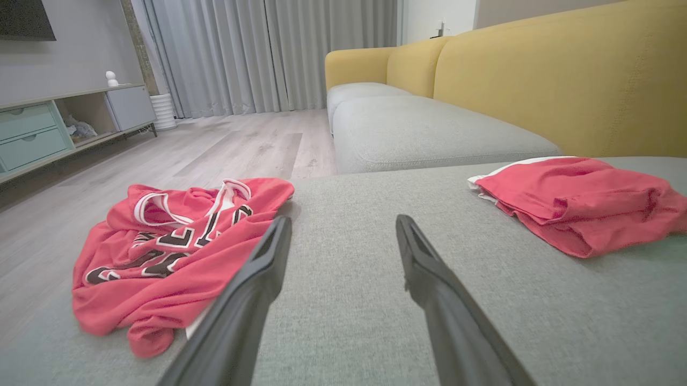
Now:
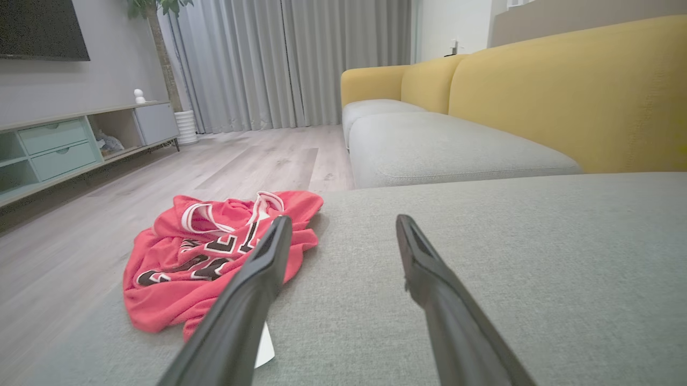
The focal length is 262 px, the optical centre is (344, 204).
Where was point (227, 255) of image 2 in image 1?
[183, 249]
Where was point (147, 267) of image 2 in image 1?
[98, 263]
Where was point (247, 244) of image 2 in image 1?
[205, 237]
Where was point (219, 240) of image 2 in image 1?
[173, 233]
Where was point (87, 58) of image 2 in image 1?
[52, 37]
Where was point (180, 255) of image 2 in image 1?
[131, 250]
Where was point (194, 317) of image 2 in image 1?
[141, 319]
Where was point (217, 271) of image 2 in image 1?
[169, 267]
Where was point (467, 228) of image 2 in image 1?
[443, 215]
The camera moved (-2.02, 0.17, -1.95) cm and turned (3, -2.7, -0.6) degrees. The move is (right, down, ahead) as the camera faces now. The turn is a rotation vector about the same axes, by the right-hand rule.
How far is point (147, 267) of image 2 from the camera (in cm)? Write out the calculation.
In image 1: (98, 263)
Lens distortion: too large to triangulate
Estimated depth ≈ 27.3 cm
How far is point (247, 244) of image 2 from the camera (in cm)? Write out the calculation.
In image 1: (205, 237)
Lens distortion: small
With the camera's turn undone = (205, 237) rotated by (-3, 2.7, 0.6) degrees = (219, 249)
Shift in x = 219 − 247 = -28 px
Pixels from centre = 219 − 344 = -125 px
Depth = (focal length × move right − pixels from centre × move ahead) / shift = (262 × (-2.02) − (-125) × (-1.95)) / (-28) = (-529.24 − 243.75) / (-28) = -772.99 / (-28) = 27.6 cm
